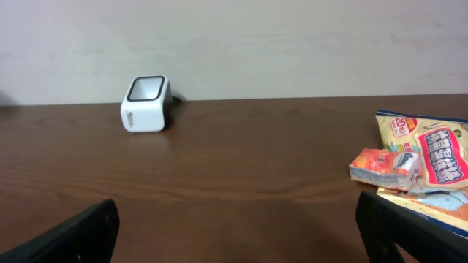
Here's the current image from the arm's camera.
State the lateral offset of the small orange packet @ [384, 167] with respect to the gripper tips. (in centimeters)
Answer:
Something like 20.1 cm right.
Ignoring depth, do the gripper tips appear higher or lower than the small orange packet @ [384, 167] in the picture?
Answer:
The gripper tips are lower in the picture.
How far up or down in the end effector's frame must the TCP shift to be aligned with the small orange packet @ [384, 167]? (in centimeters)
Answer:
You'd move 10.3 cm down.
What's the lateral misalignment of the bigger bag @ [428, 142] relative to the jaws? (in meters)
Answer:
Maybe 0.272 m right.
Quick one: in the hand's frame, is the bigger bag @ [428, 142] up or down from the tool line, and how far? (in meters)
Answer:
It's 0.080 m down in the gripper's frame.
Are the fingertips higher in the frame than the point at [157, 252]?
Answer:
Yes.
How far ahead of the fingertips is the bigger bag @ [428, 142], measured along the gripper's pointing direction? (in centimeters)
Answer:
22.0 cm more.
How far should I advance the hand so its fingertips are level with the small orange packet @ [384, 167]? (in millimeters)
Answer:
Close to 193 mm.
